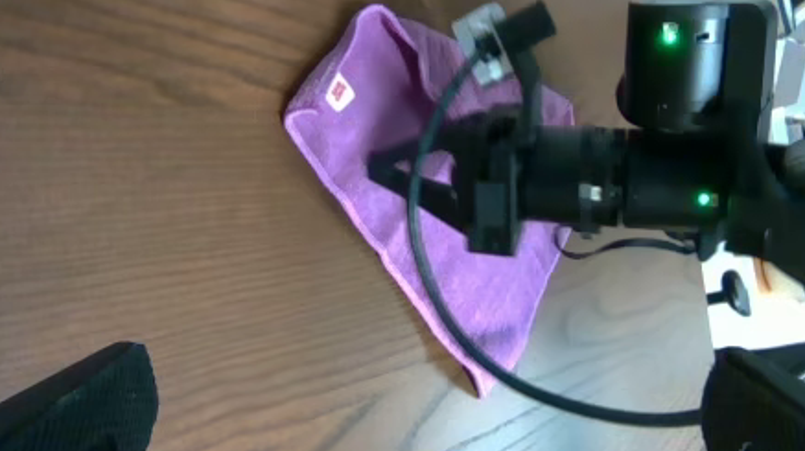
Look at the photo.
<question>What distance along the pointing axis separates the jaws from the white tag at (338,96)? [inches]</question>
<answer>Around 11.2 in</answer>
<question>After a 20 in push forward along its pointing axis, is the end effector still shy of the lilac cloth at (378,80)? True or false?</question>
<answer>False</answer>
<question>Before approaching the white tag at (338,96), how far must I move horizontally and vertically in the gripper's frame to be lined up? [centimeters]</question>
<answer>Left 5.3 cm / down 5.6 cm</answer>
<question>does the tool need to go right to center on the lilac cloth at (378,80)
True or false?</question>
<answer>False</answer>
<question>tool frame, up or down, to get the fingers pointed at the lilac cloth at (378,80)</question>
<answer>Down</answer>
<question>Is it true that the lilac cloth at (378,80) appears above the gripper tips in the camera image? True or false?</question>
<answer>True</answer>
